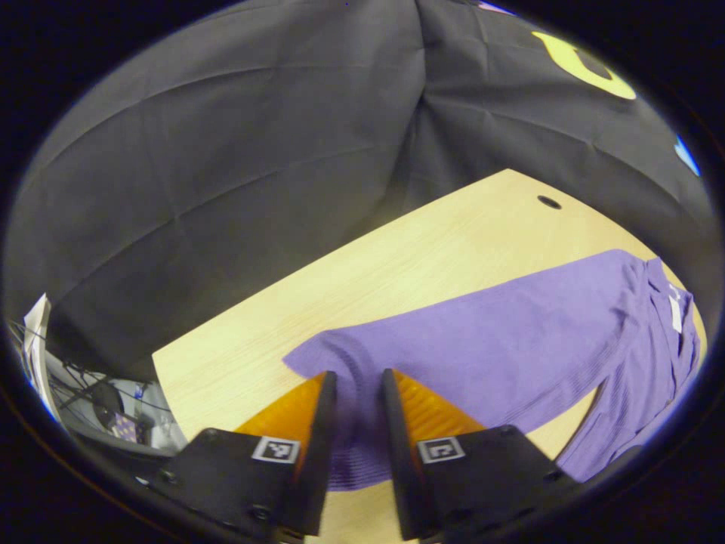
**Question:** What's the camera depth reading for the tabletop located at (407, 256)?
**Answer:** approximately 10.3 inches

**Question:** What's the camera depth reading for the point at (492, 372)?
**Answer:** approximately 5.7 inches

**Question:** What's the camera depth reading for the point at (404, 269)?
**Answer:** approximately 9.7 inches

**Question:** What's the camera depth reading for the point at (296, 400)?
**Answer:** approximately 4.0 inches

